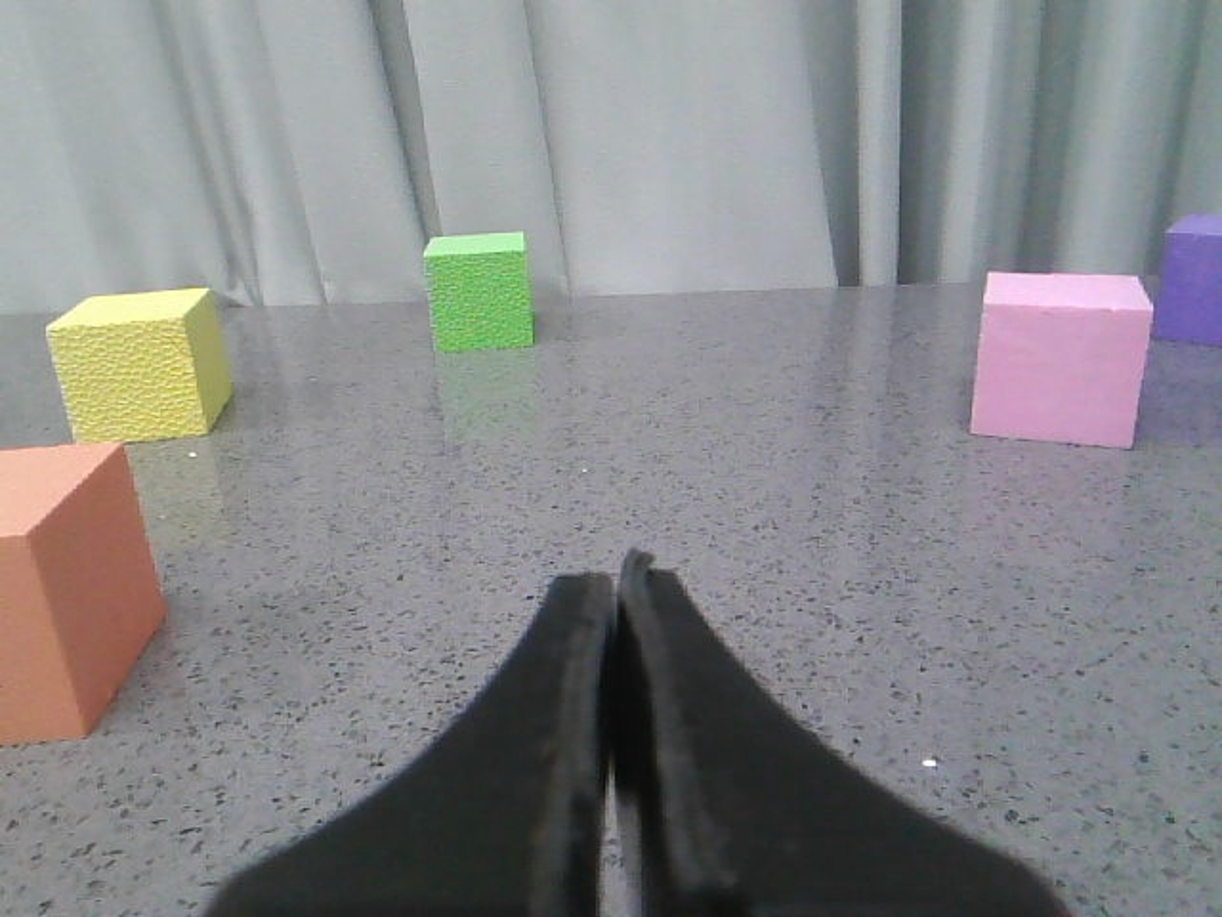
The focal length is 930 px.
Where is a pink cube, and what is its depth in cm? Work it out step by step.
Location: (1062, 335)
Edge pixels: (1054, 439), (1071, 276)
Span in the image = sqrt((1071 - 1054)**2 + (439 - 276)**2) = 164 px
Actual span ~ 7.4 cm
Depth = focal length * actual span / span in the image = 930 * 7.4 / 164 = 42.0 cm
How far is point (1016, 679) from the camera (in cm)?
25.6
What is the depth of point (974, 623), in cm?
28.1
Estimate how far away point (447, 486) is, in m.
0.392
